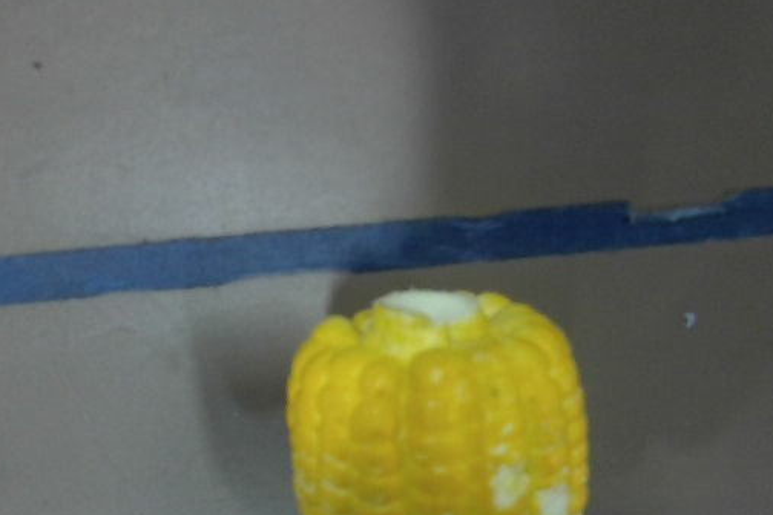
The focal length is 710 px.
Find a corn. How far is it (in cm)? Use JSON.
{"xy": [437, 417], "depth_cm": 10.9}
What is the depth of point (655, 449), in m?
0.16
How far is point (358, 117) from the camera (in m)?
0.14
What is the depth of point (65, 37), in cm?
13.0
